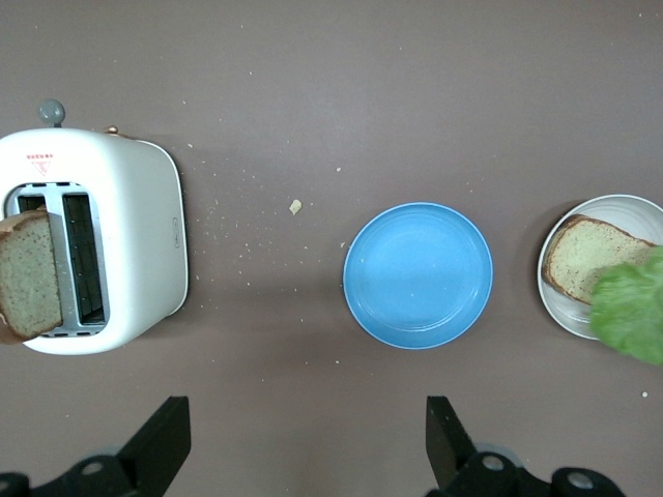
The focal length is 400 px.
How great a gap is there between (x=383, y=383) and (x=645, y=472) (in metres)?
0.424

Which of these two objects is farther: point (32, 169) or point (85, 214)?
point (85, 214)

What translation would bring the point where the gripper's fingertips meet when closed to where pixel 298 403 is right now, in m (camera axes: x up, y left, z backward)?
(-0.155, 0.042, -0.415)

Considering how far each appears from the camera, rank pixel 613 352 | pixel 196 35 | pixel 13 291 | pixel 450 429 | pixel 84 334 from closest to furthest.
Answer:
1. pixel 450 429
2. pixel 13 291
3. pixel 84 334
4. pixel 196 35
5. pixel 613 352

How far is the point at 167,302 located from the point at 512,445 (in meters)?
0.531

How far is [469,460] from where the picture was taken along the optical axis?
0.359 feet

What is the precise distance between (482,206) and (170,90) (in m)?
0.436

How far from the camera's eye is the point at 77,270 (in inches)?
15.74

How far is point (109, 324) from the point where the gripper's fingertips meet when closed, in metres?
0.307

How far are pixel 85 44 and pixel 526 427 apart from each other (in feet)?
2.621

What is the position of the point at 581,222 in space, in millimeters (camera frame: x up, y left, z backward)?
(40, -323, -521)

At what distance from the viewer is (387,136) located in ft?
1.720

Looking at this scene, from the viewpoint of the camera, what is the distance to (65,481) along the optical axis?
0.324ft

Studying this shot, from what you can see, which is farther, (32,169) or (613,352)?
(613,352)

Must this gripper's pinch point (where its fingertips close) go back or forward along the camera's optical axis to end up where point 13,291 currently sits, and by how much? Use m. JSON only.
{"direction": "forward", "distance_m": 0.165}

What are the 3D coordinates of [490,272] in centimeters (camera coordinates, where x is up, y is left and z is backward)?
(-2.6, -20.5, -52.8)

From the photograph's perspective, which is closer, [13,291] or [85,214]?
[13,291]

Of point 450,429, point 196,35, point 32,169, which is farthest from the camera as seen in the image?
point 196,35

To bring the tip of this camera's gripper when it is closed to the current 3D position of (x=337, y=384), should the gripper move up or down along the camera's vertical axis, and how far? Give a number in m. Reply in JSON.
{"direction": "down", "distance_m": 0.127}

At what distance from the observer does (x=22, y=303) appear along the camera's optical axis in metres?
0.339

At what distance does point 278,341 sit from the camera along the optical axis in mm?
565

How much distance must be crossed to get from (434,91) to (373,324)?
0.318m

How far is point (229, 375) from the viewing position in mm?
572

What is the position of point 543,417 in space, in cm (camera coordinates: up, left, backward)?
(-24.4, -30.8, -58.8)

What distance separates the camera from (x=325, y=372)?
57.3 cm

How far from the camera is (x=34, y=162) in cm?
36.4

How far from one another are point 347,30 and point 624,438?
27.62 inches
